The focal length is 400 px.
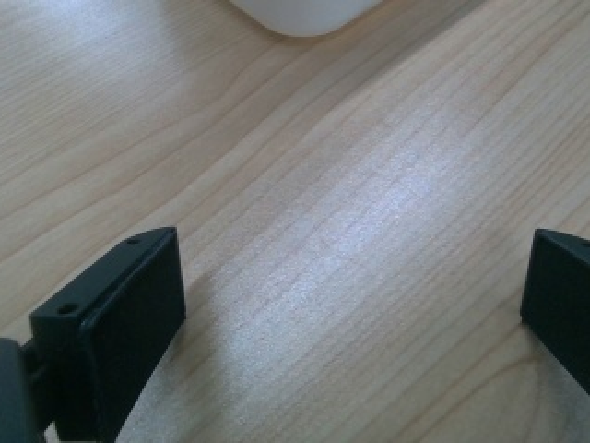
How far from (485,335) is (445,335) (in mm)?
10

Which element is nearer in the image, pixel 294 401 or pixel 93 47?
pixel 294 401

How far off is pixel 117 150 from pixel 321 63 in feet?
0.26

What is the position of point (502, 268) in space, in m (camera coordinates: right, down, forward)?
(0.056, 0.013, 0.105)

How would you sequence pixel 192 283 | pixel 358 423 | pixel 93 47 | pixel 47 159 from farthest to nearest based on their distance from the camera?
pixel 93 47
pixel 47 159
pixel 192 283
pixel 358 423

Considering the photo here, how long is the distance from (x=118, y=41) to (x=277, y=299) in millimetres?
126

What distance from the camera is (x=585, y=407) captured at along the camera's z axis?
8.8 cm

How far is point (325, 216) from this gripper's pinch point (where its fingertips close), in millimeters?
13

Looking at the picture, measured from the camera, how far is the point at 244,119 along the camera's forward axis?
5.43 inches

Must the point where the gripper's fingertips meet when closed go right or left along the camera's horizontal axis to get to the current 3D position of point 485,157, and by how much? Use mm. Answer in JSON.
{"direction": "right", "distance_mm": 43}

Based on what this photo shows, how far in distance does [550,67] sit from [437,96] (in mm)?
43

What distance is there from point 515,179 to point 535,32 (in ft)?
0.23

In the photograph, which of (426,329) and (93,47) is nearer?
(426,329)

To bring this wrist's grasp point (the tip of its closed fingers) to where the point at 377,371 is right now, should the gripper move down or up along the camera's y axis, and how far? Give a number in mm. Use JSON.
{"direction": "down", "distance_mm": 29}

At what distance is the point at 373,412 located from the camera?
92 millimetres

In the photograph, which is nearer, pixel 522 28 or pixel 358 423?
pixel 358 423

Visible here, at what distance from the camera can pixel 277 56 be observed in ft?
0.49

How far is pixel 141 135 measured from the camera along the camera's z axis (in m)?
0.14

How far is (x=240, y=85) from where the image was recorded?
0.477ft

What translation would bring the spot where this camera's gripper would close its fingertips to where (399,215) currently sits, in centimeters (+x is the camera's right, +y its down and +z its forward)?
(1.4, -0.9, 0.3)

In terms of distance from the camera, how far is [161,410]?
0.321 ft

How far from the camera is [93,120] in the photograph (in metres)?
0.14

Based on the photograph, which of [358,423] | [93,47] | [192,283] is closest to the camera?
[358,423]

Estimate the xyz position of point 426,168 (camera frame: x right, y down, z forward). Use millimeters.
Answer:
(41, -16, 122)

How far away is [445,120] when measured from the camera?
5.10 inches

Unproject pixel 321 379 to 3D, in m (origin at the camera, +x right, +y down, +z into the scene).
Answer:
(0.007, 0.038, 0.097)
